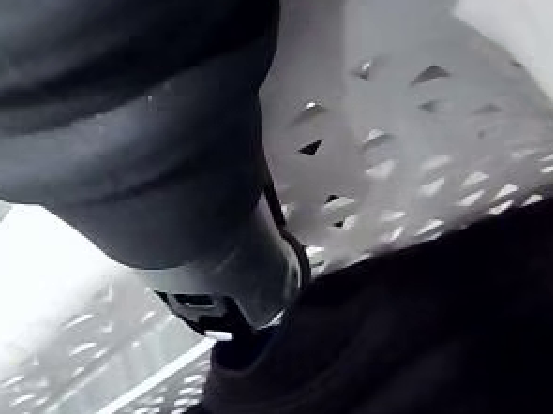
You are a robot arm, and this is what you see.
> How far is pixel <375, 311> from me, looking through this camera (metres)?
0.152 metres
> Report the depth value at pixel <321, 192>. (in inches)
4.8 inches
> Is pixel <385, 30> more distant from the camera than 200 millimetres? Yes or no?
no
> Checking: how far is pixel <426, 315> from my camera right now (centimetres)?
15.2 centimetres
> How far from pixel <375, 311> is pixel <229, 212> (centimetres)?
8.7 centimetres
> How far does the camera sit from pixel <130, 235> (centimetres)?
7.3 centimetres
